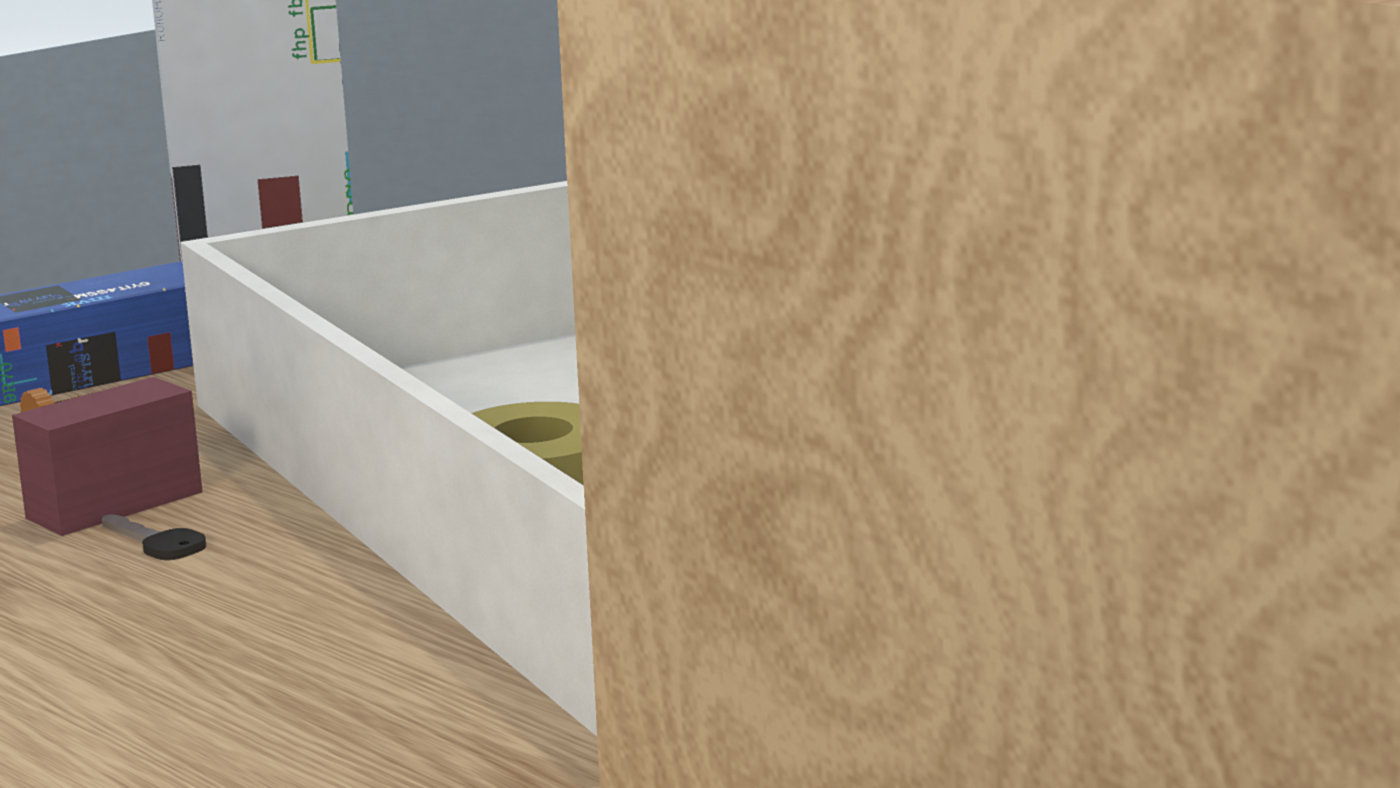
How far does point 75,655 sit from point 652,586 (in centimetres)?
29.1

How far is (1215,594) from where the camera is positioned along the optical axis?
0.460m

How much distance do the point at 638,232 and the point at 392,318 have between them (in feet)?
1.747

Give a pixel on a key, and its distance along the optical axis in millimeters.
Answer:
(159, 540), 906 millimeters

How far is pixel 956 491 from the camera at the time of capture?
511mm

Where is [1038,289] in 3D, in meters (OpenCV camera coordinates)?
(0.067, -0.021, 0.479)

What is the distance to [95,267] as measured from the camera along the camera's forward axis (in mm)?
3929

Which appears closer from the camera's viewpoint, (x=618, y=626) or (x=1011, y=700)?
(x=1011, y=700)

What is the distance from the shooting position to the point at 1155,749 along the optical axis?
48.2 cm

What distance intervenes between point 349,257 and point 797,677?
0.555 metres

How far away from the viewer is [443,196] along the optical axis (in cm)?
431.7

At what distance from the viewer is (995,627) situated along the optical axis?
511 mm

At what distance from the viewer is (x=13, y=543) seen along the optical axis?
919 millimetres

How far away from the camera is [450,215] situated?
109.8 centimetres

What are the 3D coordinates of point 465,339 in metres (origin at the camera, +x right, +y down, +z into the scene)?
(-0.109, -0.025, 1.118)

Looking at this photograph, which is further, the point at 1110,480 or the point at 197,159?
the point at 197,159

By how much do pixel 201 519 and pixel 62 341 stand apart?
0.194m

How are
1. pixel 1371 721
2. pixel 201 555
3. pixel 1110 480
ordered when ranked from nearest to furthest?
pixel 1371 721 < pixel 1110 480 < pixel 201 555
